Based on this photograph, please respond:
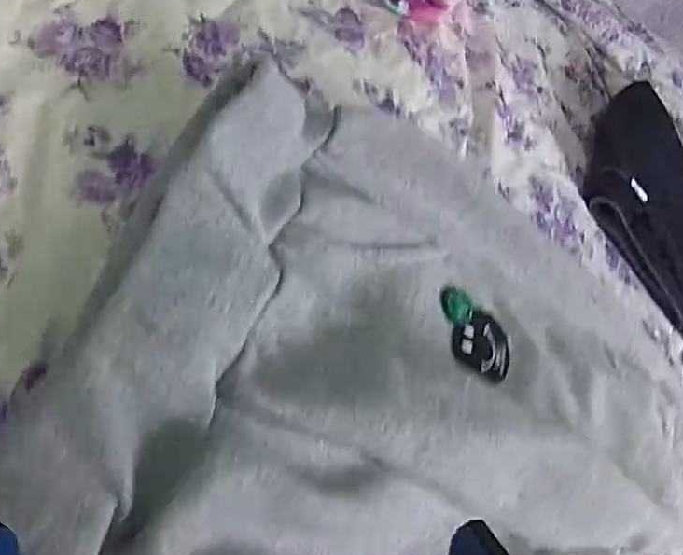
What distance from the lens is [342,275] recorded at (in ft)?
0.733

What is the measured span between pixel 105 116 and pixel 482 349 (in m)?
0.196

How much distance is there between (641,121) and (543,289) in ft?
1.019

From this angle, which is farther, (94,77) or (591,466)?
(591,466)

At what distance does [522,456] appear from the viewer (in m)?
0.248

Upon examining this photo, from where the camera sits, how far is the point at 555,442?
28.4 centimetres

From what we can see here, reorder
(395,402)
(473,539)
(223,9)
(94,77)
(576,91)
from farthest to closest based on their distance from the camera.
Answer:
1. (576,91)
2. (223,9)
3. (94,77)
4. (395,402)
5. (473,539)

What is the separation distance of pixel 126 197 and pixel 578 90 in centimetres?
54.5

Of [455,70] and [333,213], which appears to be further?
[455,70]

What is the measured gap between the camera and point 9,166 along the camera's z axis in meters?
0.179

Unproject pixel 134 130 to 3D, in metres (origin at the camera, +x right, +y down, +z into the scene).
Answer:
(-0.080, -0.062, 0.215)

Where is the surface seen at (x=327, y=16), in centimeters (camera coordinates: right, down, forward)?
(-0.2, -16.1, 32.7)

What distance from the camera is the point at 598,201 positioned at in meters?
0.466

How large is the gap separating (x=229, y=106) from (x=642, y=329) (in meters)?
0.400

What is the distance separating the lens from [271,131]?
0.210 m

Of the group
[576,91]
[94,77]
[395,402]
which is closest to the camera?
[395,402]

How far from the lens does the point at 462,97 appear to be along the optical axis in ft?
1.275

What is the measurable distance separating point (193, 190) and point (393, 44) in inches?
8.81

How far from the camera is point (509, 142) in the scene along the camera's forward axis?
41.4cm

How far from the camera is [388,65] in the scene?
33.4cm

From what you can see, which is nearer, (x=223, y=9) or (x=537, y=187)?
(x=223, y=9)

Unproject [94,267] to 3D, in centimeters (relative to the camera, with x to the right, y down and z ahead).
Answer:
(-8.3, -0.5, 18.2)

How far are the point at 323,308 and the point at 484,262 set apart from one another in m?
0.137
